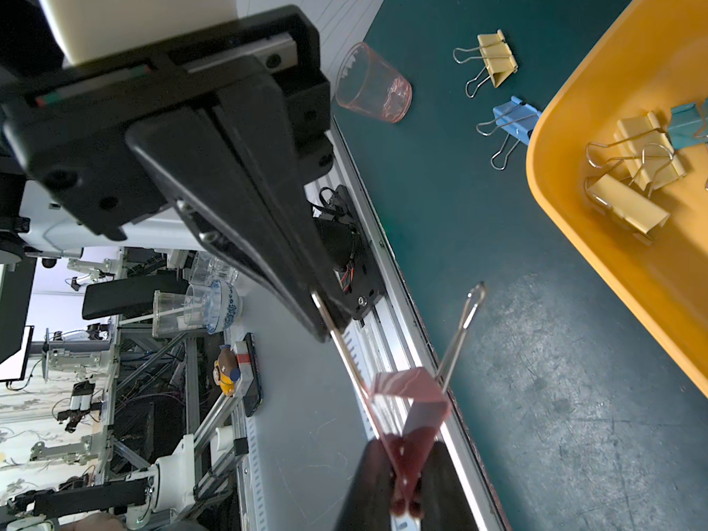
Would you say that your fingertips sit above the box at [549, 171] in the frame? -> no
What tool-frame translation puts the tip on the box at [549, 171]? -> right: 0.109 meters, up: 0.027 meters, forward: 0.196 meters
